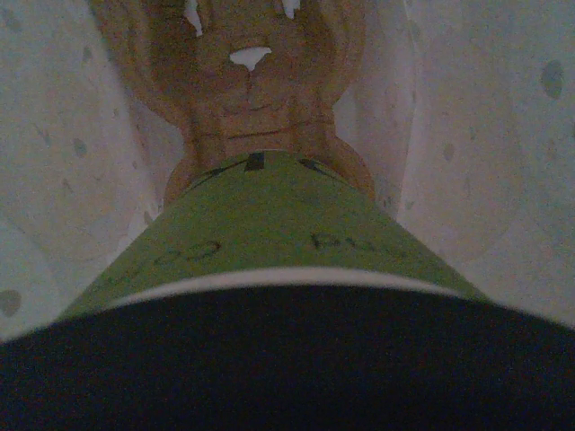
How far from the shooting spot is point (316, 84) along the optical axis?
6.35 inches

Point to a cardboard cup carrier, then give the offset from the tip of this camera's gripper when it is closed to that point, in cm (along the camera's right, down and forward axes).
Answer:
[252, 99], offset (-1.7, -8.9, 7.3)

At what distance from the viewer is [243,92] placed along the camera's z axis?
169 mm

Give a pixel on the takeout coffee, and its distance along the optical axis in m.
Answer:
[260, 233], 0.060 m

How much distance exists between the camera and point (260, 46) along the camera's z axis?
0.183 metres

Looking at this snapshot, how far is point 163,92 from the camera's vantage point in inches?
6.37

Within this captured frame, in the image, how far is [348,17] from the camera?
14.8 centimetres

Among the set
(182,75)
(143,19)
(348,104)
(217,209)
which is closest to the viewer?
(217,209)

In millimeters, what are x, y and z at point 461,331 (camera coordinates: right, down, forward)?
(23, 15, 47)

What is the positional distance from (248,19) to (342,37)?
0.181ft

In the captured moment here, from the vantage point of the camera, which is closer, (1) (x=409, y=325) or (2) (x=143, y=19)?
(1) (x=409, y=325)

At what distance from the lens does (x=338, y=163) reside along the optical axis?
176 millimetres

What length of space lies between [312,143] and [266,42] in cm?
6.0

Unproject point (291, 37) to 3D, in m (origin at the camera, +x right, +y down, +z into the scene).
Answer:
(0.003, -0.091, 0.178)

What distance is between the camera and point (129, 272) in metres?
0.060

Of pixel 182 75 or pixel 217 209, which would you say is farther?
pixel 182 75

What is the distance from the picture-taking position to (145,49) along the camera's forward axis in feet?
0.502

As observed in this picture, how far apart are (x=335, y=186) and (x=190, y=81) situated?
12.3cm

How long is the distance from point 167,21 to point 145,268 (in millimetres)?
145
